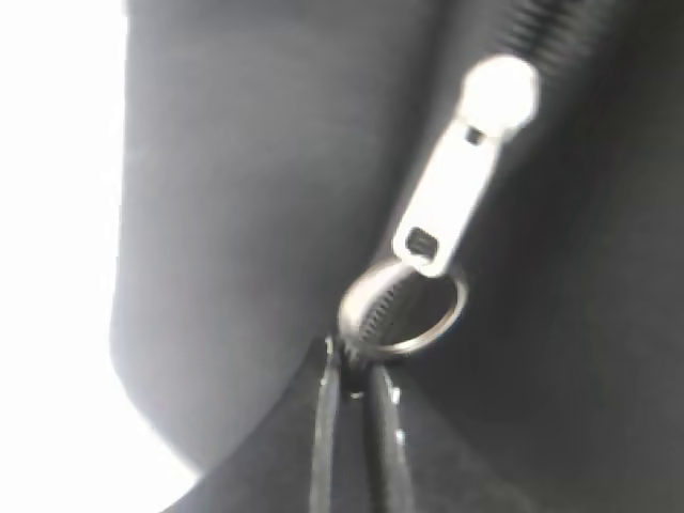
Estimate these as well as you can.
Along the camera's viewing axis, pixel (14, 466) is 14.2cm out.
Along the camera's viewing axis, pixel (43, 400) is 15.8cm out.
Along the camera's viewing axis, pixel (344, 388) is 11.1cm out.
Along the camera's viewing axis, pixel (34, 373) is 16.4cm out.
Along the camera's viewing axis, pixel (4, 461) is 14.3cm out.
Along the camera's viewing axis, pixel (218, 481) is 6.8cm out.
